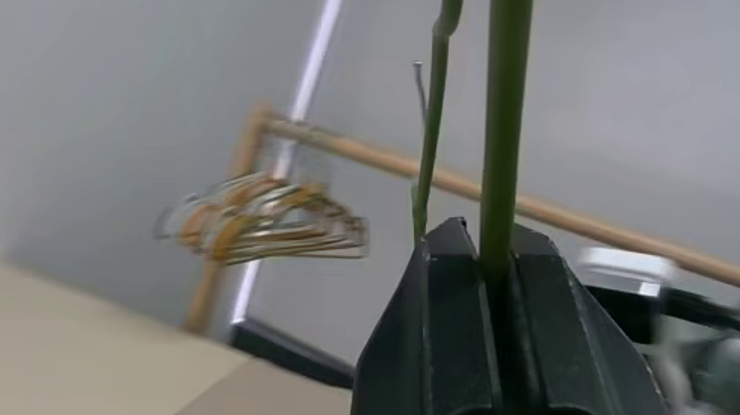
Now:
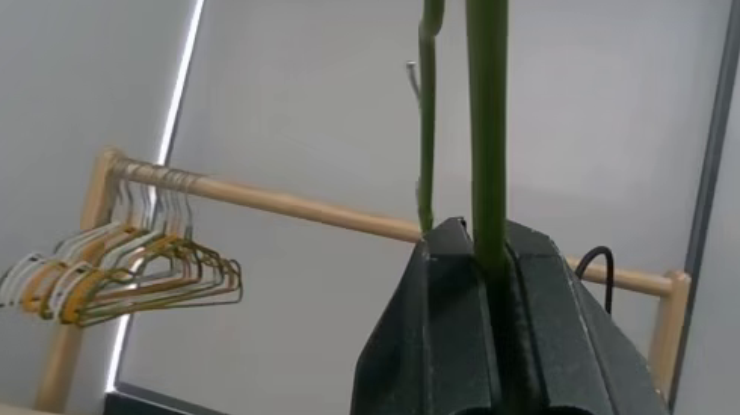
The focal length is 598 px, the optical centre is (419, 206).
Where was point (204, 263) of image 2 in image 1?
[334, 217]
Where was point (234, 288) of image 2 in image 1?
[359, 245]
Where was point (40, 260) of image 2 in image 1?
[196, 200]
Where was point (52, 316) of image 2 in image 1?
[202, 251]
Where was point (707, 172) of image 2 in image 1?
out of view
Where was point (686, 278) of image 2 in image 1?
out of view
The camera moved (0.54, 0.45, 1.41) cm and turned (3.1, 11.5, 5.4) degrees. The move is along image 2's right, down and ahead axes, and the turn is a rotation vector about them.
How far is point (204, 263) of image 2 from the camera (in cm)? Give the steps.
Match in image 1: (334, 217)
Lens distortion: small
With the camera's turn undone = (334, 217) rotated by (-3.1, -11.5, -5.4) degrees = (209, 265)
Shift in x = 209 - 204 = 5 px, too small to triangulate
Depth ≈ 82.3 cm
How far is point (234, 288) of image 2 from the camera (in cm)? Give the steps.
Match in image 1: (359, 245)
Lens distortion: small
With the camera's turn undone = (359, 245) rotated by (-3.1, -11.5, -5.4) degrees = (239, 292)
Shift in x = 239 - 234 = 5 px, too small to triangulate
Depth ≈ 86.4 cm
